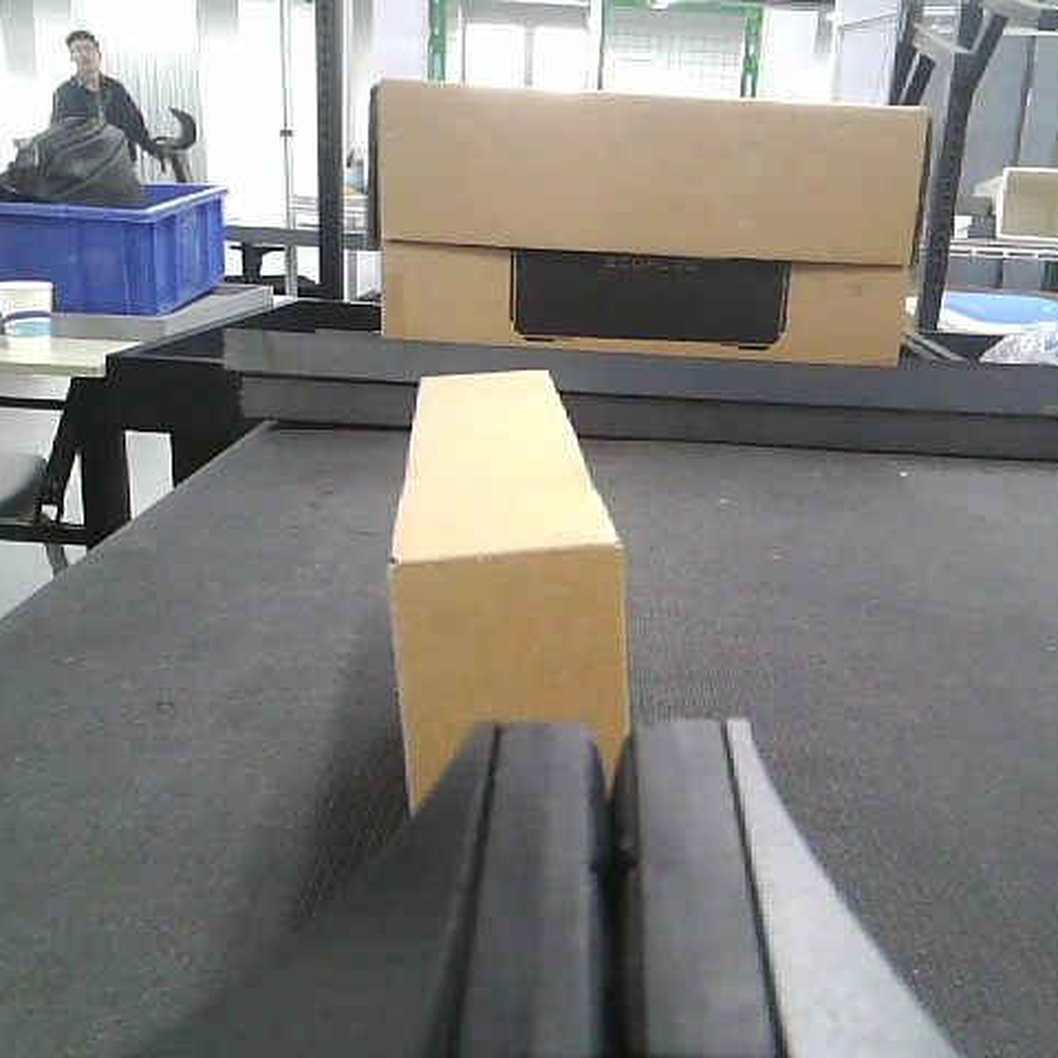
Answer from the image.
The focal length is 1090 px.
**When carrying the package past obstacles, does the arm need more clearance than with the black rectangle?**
Yes

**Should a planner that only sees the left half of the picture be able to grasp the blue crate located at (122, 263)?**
Yes

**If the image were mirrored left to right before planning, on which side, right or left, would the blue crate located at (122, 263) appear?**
Right

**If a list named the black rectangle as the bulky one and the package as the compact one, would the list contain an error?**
Yes

